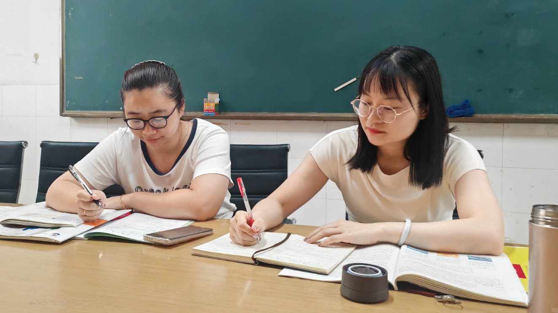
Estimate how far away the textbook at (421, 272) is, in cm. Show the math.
Edge pixels: (280, 270), (528, 300)
Physical size ≈ 47.6 cm
Size in the image = √((528 − 280)² + (300 − 270)²) = 250 px
Focal length ≈ 490 px
Distance from the camera = focal length × physical size ÷ size in the image = 490 × 47.6 ÷ 250 = 93.3 cm
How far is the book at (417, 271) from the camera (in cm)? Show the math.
Edge pixels: (284, 268), (527, 297)
Physical size ≈ 46.8 cm
Size in the image = √((527 − 284)² + (297 − 268)²) = 245 px
Distance from the camera = focal length × physical size ÷ size in the image = 490 × 46.8 ÷ 245 = 93.6 cm
